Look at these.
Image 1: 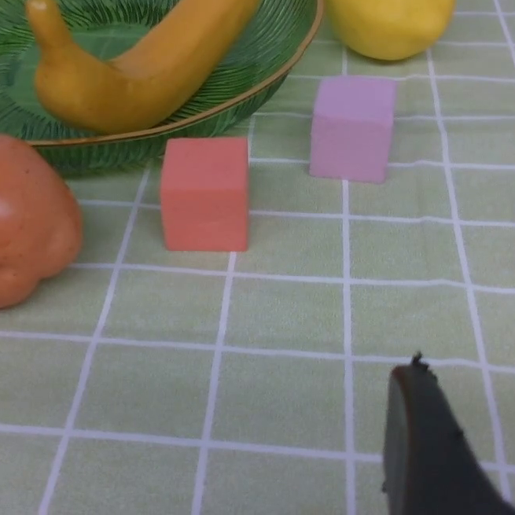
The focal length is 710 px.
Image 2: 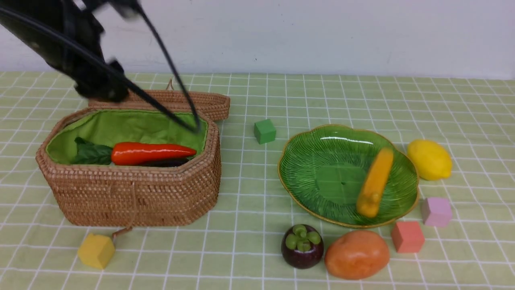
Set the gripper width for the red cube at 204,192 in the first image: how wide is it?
3.5 cm
